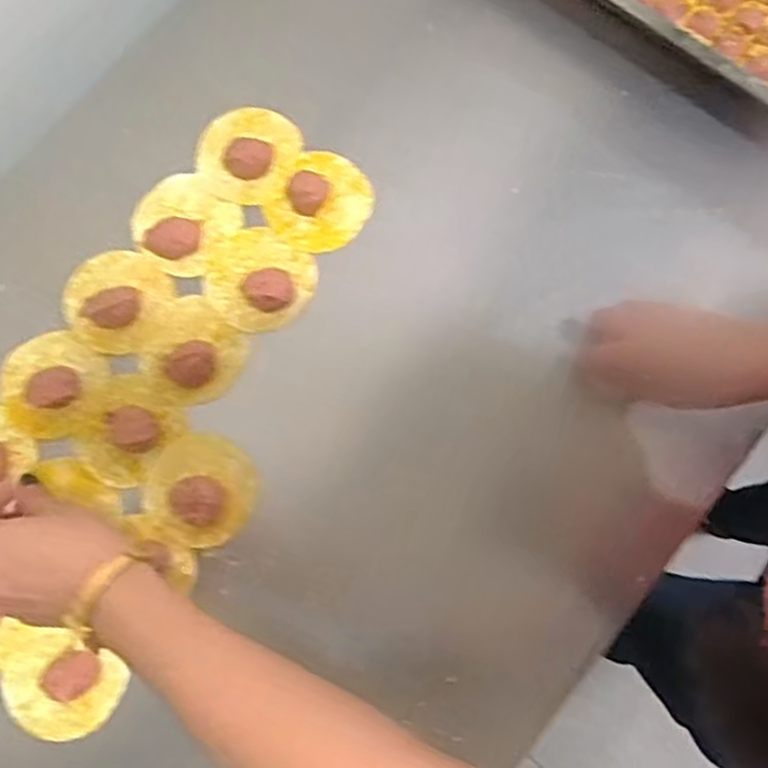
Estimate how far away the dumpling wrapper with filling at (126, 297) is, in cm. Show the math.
Edges: (154, 261), (81, 339)
Actual size ≈ 8.3 cm
Apparent size = sqrt((154 - 81)^2 + (339 - 261)^2) = 107 px
Focal length ≈ 730 px
Distance = focal length * actual size / apparent size = 730 * 8.3 / 107 = 56.6 cm
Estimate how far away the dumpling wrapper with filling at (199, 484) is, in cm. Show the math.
Edges: (198, 432), (198, 549)
Actual size ≈ 8.8 cm
Apparent size = 549 - 432 = 117 px
Distance = focal length * actual size / apparent size = 730 * 8.8 / 117 = 54.9 cm
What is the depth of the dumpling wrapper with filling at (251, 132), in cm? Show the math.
Edges: (278, 112), (213, 195)
Actual size ≈ 8.6 cm
Apparent size = sqrt((278 - 213)^2 + (195 - 112)^2) = 105 px
Distance = focal length * actual size / apparent size = 730 * 8.6 / 105 = 59.8 cm
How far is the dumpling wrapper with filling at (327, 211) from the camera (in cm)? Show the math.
Edges: (349, 159), (292, 245)
Actual size ≈ 8.2 cm
Apparent size = sqrt((349 - 292)^2 + (245 - 159)^2) = 103 px
Distance = focal length * actual size / apparent size = 730 * 8.2 / 103 = 58.1 cm
